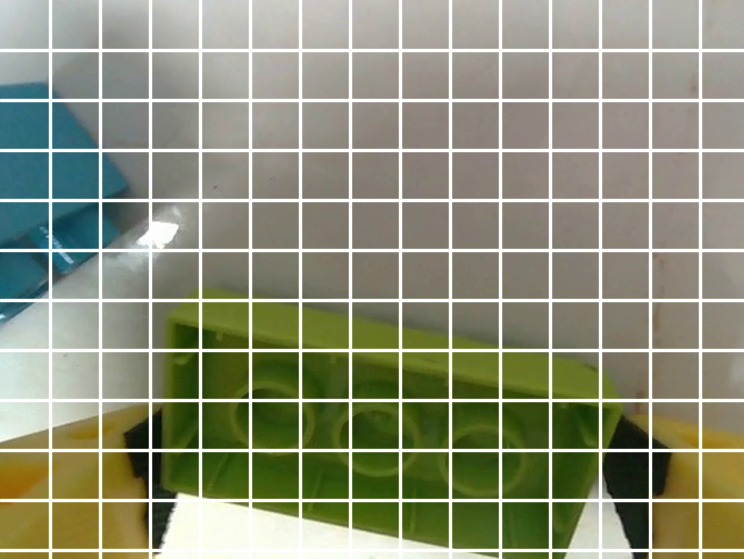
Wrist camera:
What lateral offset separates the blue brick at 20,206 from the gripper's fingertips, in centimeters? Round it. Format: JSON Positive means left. {"left_cm": 5}
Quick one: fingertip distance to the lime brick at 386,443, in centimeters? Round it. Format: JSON {"estimate_cm": 1}
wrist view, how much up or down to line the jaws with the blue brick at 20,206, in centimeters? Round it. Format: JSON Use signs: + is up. {"up_cm": 5}
